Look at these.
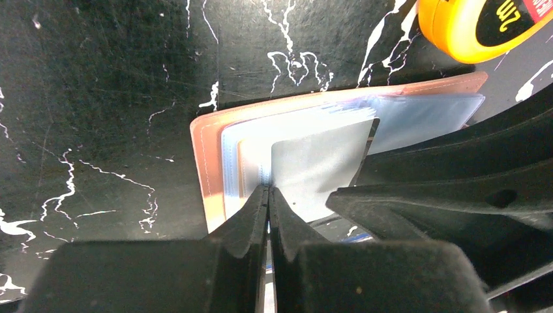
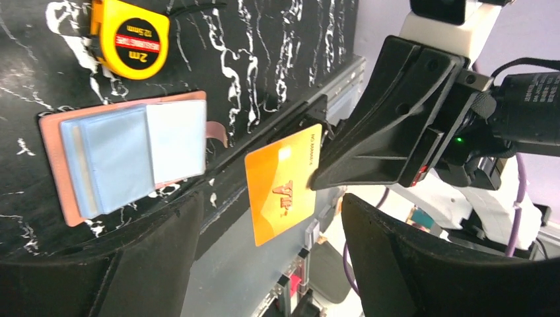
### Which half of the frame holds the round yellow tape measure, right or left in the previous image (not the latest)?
right

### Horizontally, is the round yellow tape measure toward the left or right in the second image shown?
left

